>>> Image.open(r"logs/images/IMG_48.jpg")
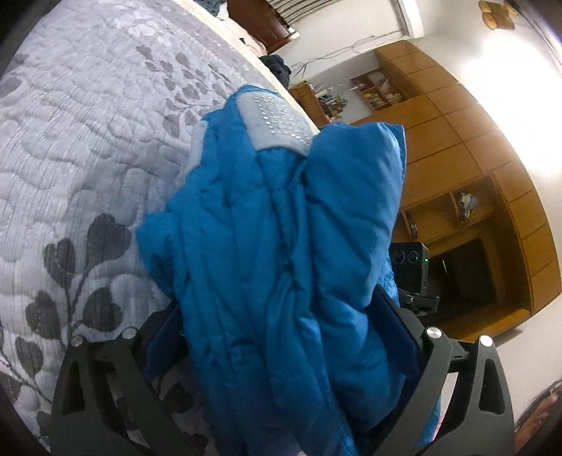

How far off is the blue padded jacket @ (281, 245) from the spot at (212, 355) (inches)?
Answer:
2.2
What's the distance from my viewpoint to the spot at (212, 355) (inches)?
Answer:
3.0
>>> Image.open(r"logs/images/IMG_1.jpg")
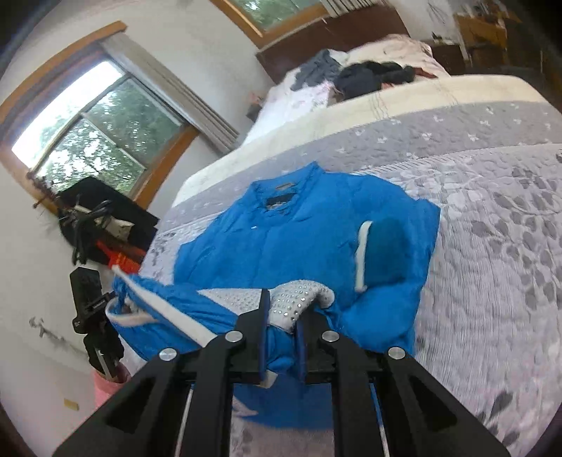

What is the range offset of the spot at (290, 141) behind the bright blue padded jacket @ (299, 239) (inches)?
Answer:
10.1
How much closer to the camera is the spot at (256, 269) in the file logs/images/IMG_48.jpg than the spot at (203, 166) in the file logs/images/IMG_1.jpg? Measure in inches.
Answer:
75.2
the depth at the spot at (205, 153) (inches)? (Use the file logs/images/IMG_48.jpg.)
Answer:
3.7
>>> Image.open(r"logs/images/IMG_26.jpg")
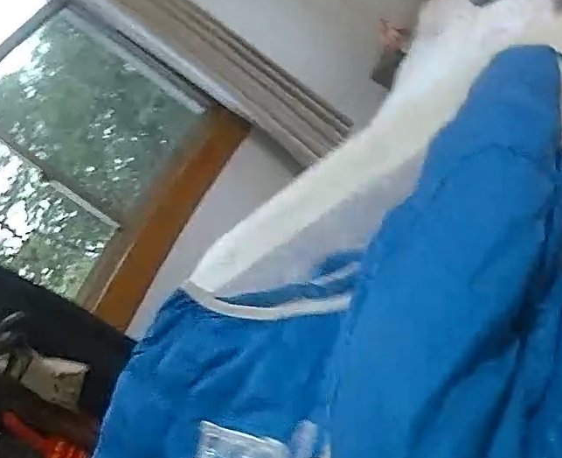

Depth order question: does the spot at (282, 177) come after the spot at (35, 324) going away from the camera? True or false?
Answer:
true
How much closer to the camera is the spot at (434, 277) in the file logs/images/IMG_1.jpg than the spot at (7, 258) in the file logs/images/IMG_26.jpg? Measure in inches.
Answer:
62.7
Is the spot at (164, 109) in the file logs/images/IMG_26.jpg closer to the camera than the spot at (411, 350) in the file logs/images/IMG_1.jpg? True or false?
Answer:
false
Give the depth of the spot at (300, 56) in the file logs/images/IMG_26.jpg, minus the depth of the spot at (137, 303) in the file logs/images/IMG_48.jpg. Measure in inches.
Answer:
97.0
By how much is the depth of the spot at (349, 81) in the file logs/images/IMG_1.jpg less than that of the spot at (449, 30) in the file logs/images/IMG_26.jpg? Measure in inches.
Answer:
57.7
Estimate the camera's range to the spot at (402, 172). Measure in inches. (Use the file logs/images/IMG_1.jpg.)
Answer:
11.1
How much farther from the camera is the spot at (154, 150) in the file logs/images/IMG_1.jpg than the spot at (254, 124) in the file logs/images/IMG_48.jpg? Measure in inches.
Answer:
62.2
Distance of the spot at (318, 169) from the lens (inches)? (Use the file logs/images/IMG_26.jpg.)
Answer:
31.9
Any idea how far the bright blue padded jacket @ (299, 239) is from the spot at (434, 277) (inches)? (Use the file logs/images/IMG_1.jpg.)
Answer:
7.2
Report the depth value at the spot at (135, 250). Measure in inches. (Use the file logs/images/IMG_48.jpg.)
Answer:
3.4
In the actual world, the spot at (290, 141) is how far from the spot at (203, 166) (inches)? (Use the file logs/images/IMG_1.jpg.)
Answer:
67.3
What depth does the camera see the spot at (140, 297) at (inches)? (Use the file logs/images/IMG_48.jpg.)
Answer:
3.2
